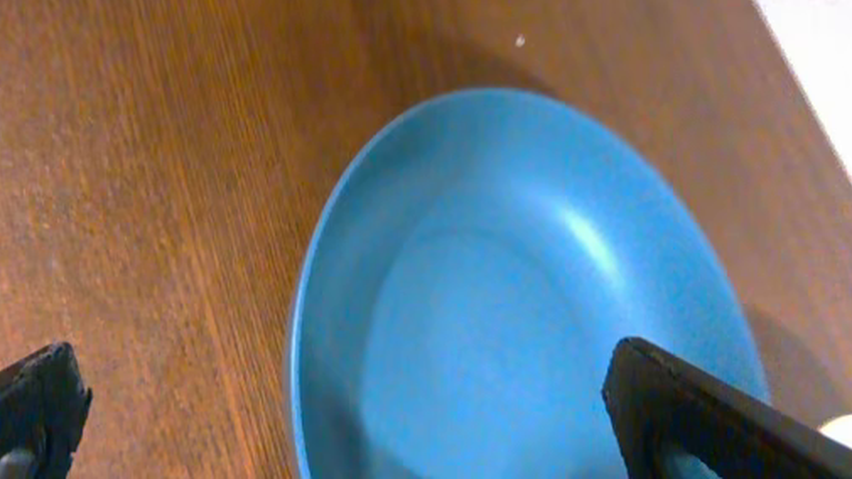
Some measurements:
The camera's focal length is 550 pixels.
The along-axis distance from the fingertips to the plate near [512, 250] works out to 5 in.
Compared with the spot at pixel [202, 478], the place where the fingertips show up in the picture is higher.
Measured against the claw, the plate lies right.
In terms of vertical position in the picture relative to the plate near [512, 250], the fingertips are further down.
